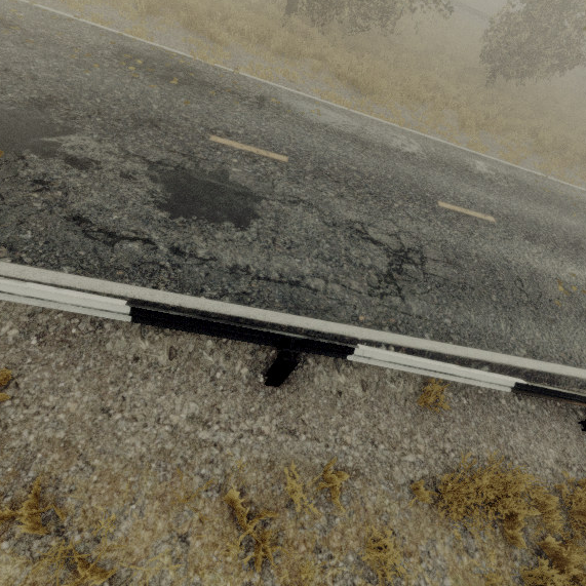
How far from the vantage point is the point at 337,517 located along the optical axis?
3428mm

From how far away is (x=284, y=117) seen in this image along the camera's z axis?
24.9ft

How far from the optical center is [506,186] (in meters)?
9.08

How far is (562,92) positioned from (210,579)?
2749 cm

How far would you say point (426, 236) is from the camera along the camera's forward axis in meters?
6.43

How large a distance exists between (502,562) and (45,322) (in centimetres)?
571

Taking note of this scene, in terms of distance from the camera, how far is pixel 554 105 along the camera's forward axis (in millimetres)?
17575

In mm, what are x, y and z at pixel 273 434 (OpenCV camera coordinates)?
(-222, 1592, 3708)

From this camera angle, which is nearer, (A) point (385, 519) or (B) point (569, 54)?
(A) point (385, 519)

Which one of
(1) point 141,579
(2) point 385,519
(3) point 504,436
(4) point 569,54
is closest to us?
(1) point 141,579

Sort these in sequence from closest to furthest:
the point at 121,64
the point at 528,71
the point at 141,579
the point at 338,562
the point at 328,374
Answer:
the point at 141,579, the point at 338,562, the point at 328,374, the point at 121,64, the point at 528,71

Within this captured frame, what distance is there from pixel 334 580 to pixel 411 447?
1660mm

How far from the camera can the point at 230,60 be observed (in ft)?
30.0

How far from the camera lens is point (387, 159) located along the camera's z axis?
7.84 meters

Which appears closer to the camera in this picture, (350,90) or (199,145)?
(199,145)

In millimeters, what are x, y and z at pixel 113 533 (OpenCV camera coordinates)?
(-1545, 2062, 2818)

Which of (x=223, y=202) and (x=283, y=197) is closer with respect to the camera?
(x=223, y=202)

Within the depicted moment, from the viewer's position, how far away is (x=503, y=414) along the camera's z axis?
4850 mm

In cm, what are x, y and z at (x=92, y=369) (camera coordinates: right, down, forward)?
(-216, 83, 352)

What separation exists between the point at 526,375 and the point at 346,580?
4149 millimetres

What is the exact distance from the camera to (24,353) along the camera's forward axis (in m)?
3.41

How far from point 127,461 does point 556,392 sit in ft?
18.1

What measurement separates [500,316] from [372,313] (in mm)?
2564
